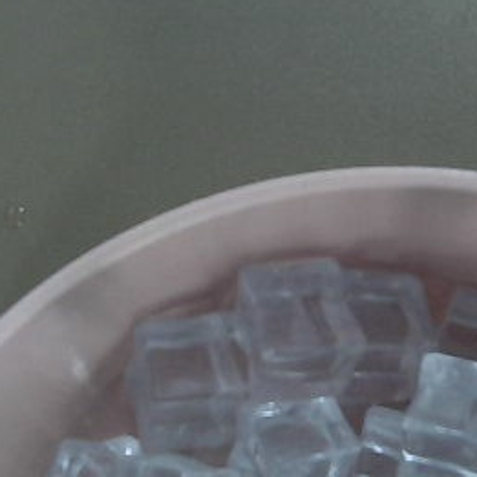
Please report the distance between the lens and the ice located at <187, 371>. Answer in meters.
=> 0.18
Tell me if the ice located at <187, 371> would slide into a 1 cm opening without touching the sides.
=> no
